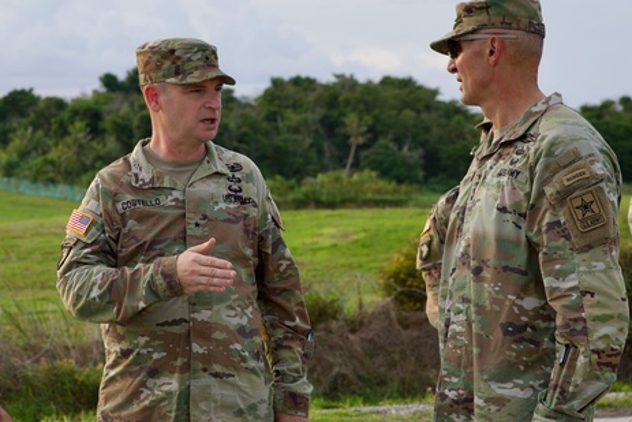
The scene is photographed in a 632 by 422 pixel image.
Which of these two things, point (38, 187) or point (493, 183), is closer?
point (493, 183)

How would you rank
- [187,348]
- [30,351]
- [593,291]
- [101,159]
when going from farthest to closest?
[101,159] → [30,351] → [187,348] → [593,291]

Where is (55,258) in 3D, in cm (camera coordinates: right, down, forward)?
(-512, 93, 2525)

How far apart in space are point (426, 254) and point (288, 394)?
759 mm

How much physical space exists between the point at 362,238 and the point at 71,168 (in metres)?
21.0

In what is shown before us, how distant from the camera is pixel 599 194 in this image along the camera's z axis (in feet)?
13.4

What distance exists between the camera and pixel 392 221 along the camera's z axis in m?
24.4

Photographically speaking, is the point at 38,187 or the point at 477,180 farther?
the point at 38,187

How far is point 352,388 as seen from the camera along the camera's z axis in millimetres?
12033

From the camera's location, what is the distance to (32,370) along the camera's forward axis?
11192 millimetres

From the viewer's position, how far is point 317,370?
11.9 meters

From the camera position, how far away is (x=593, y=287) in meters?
3.98

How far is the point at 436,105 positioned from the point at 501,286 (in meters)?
33.3

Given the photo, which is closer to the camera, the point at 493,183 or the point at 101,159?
the point at 493,183

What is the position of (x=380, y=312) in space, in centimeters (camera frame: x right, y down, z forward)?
(63, 99, 1268)

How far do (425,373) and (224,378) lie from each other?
7811 mm

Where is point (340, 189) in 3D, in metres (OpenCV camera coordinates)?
(0.63, -0.56, 32.54)

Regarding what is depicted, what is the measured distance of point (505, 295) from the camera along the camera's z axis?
13.6 feet

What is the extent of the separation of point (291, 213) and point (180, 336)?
1008 inches

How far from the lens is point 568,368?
3997 millimetres

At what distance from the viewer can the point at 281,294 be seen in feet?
16.4

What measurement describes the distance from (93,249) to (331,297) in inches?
340

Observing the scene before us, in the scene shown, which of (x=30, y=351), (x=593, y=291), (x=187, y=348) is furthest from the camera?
(x=30, y=351)
